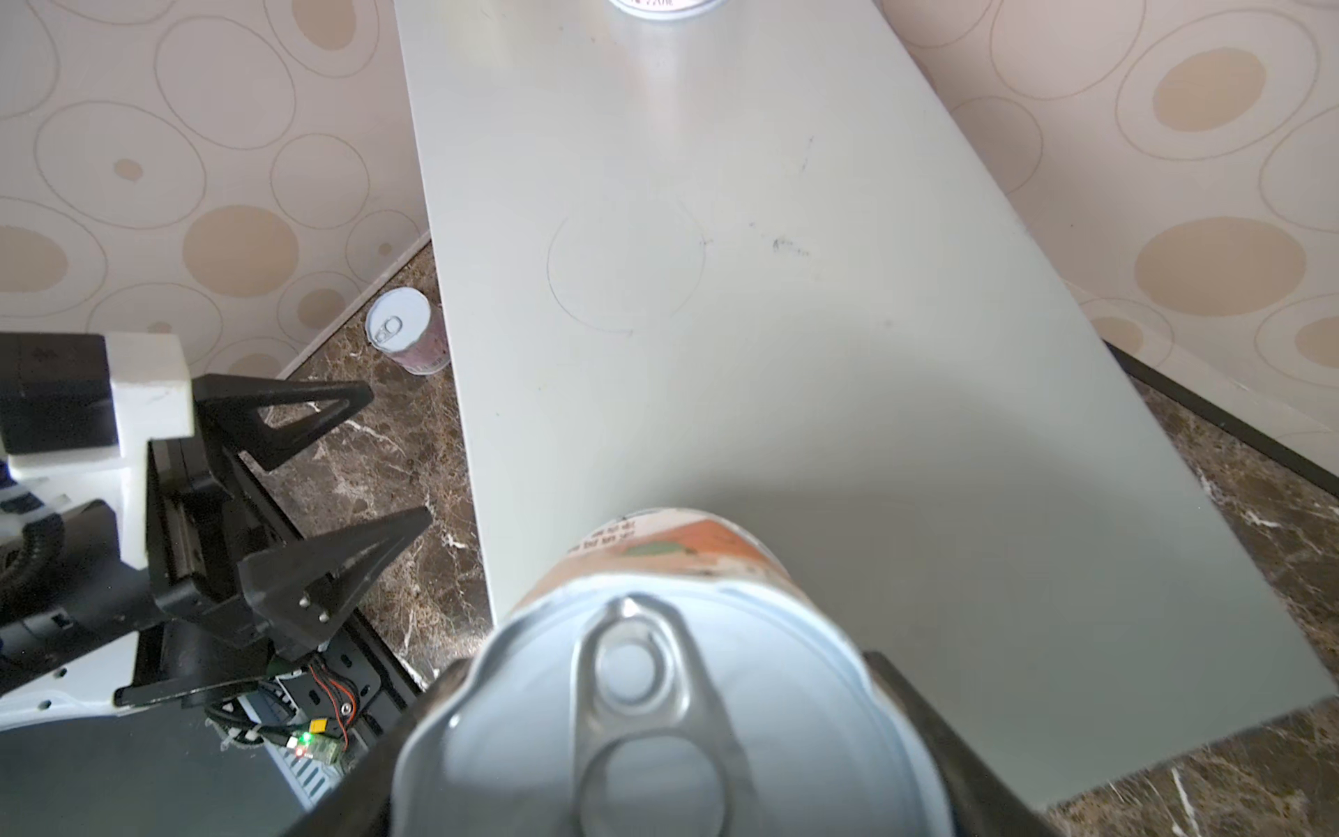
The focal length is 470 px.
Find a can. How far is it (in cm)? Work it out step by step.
Position in the image: (406, 326)
Endpoints: (392, 359), (432, 305)
Apparent size = √((432 − 392)² + (359 − 305)²) = 67 px
Real size ≈ 7.0 cm
Depth = focal length × real size / apparent size = 470 × 7.0 / 67 = 49.1 cm
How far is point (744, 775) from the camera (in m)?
0.06
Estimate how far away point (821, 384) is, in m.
0.15
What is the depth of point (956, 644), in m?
0.13
